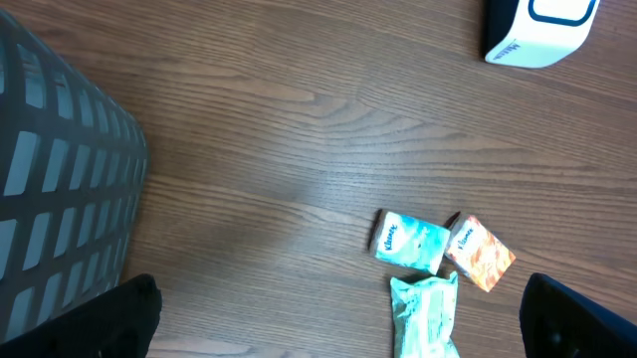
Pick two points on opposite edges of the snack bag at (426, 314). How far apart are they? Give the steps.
Real span: about 6.7 cm
Endpoints: (394, 315), (454, 314)
Span in the image = sqrt((454 - 394)^2 + (315 - 314)^2) = 60 px
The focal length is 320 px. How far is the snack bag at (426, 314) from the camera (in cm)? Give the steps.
Distance = focal length * real span / span in the image = 320 * 6.7 / 60 = 35.7 cm
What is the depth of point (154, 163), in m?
0.335
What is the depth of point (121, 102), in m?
0.330
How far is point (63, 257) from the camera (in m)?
0.174
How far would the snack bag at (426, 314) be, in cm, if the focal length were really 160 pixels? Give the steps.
Distance = focal length * real span / span in the image = 160 * 6.7 / 60 = 17.9 cm
